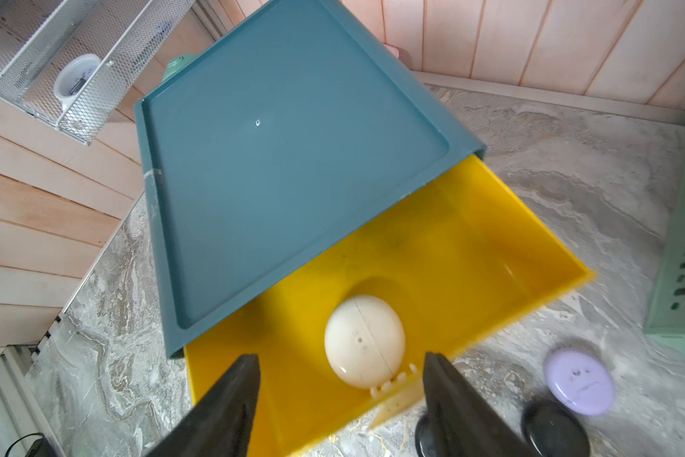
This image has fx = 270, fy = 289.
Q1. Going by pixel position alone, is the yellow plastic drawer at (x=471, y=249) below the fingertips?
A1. No

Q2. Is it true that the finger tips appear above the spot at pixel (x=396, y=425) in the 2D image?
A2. Yes

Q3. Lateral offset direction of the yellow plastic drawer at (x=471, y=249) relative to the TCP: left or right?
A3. Right

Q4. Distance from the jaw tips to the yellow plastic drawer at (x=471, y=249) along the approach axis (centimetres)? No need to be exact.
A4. 7cm

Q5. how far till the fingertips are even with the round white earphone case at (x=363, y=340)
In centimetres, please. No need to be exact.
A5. 3cm

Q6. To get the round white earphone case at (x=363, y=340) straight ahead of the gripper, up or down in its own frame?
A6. Down

